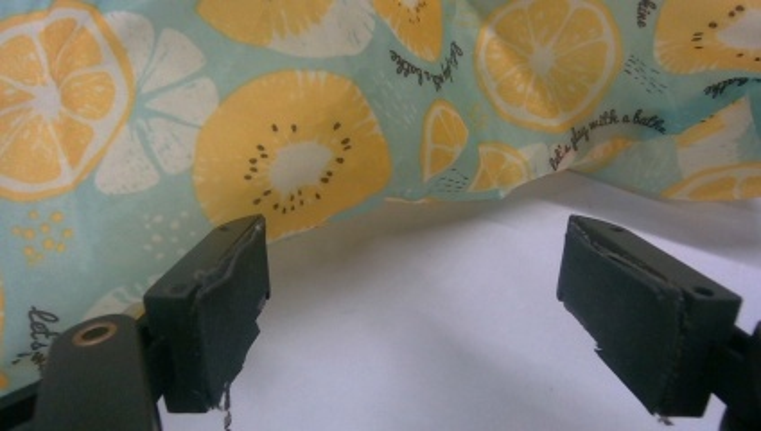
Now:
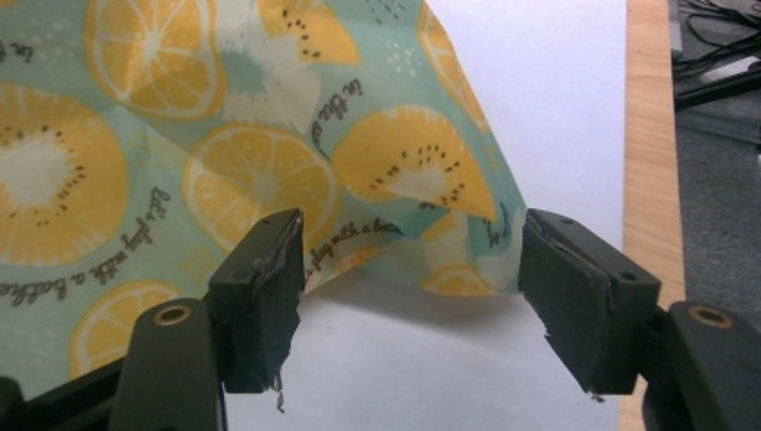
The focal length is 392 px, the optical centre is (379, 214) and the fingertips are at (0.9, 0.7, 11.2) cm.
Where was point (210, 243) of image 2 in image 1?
[486, 102]
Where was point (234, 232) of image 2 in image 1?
[512, 93]
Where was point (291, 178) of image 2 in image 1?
[568, 55]
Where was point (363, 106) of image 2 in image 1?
out of view
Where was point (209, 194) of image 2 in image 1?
[497, 55]
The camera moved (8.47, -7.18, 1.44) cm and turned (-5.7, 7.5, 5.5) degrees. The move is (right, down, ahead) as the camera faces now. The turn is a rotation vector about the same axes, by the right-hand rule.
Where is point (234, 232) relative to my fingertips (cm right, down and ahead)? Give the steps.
Match in image 1: (512, 93)
Lens distortion: small
With the camera's turn undone = (512, 93) rotated by (5.7, -7.5, -5.5) degrees = (447, 44)
Parallax in x = 447 − 234 = 213 px
Pixels from centre = 447 − 379 = 68 px
Depth = (focal length × move right − pixels from centre × move ahead) ÷ parallax = (392 × 8.47 − 68 × 1.44) ÷ 213 = (3320.24 − 97.92) ÷ 213 = 3222.32 ÷ 213 = 15.1 cm
Right of the camera = (x − centre x) × depth ÷ focal length = (234 − 379) × 15.1 ÷ 392 = -5.6 cm
Down from the camera = (y − centre y) × depth ÷ focal length = (232 − 214) × 15.1 ÷ 392 = 0.7 cm
Offset = (right, down, depth) − fingertips = (-5.6, 0.7, 15.1) − (0.9, 0.7, 11.2) = (-6.5, 0.0, 3.9) cm
Between the fingers? no
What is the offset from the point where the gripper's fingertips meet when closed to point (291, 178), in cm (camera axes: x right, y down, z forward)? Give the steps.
Match in image 1: (568, 55)
Lens distortion: small
With the camera's turn undone = (568, 55) rotated by (5.7, -7.5, -5.5) degrees = (498, 2)
Parallax in x = 498 − 291 = 207 px
Pixels from centre = 498 − 379 = 119 px
Depth = (focal length × move right − pixels from centre × move ahead) ÷ parallax = (392 × 8.47 − 119 × 1.44) ÷ 207 = (3320.24 − 171.36) ÷ 207 = 3148.88 ÷ 207 = 15.2 cm
Right of the camera = (x − centre x) × depth ÷ focal length = (291 − 379) × 15.2 ÷ 392 = -3.4 cm
Down from the camera = (y − centre y) × depth ÷ focal length = (178 − 214) × 15.2 ÷ 392 = -1.4 cm
Offset = (right, down, depth) − fingertips = (-3.4, -1.4, 15.2) − (0.9, 0.7, 11.2) = (-4.3, -2.1, 4.0) cm
Between the fingers? no
